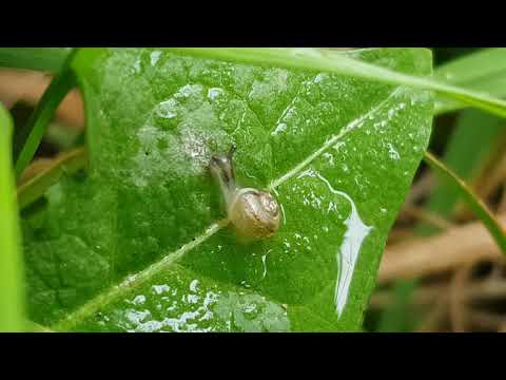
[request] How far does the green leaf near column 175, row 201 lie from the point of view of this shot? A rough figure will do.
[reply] around 10 cm
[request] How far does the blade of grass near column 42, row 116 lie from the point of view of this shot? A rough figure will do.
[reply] around 11 cm
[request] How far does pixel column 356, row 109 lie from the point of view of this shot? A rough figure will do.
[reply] around 11 cm
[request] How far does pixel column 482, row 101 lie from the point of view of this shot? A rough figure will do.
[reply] around 11 cm
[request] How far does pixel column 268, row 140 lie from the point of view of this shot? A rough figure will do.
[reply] around 11 cm
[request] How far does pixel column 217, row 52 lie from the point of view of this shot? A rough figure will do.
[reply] around 10 cm
